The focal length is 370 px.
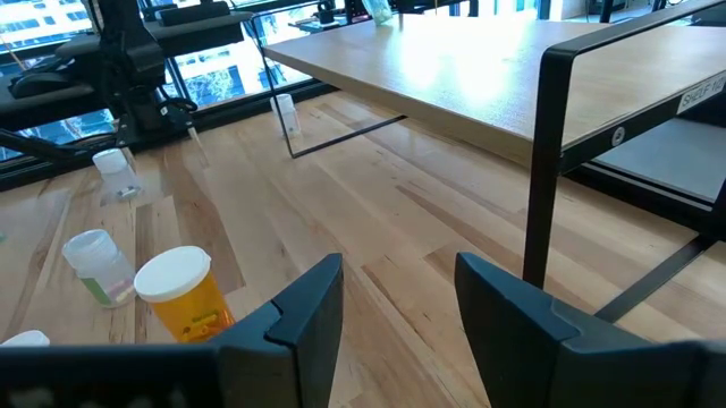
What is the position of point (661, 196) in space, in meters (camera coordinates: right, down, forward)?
(0.248, -0.007, 0.309)

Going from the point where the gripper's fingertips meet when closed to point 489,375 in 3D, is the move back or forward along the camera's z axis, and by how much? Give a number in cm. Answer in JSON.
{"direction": "back", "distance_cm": 2.6}

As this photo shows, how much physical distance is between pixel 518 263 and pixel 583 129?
162 mm

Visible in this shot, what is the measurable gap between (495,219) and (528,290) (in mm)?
259

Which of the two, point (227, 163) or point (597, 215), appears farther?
point (227, 163)

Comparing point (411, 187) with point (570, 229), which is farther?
point (411, 187)

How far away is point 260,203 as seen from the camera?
423 millimetres

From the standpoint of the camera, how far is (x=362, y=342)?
241 millimetres

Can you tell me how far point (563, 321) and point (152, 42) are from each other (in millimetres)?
707

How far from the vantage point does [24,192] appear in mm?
546

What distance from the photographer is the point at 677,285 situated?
24.9cm

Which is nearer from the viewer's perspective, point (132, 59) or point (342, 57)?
point (342, 57)

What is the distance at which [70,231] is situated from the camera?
43.0 cm

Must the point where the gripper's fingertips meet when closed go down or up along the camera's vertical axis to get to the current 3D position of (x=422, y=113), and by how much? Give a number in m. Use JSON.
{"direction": "up", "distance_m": 0.067}

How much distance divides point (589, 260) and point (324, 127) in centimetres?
43.2

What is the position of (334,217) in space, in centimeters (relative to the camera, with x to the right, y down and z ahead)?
(-3.6, 1.3, 37.6)

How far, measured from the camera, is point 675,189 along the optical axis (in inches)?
12.13

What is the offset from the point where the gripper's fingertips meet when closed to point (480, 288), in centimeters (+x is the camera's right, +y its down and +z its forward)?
(1.6, 0.1, -2.3)

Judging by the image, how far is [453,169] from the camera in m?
0.413

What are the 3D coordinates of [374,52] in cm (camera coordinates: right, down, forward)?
(0.5, -12.6, 30.4)

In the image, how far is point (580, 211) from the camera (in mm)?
321

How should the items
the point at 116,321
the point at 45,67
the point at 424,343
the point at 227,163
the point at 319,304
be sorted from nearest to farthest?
the point at 319,304 → the point at 424,343 → the point at 116,321 → the point at 227,163 → the point at 45,67

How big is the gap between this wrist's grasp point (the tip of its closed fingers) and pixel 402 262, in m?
0.192

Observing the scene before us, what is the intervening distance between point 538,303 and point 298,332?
47 millimetres

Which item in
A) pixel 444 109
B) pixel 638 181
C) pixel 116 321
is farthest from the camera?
pixel 638 181

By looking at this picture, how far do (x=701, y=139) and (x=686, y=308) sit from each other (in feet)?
0.838

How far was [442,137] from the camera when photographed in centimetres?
49.3
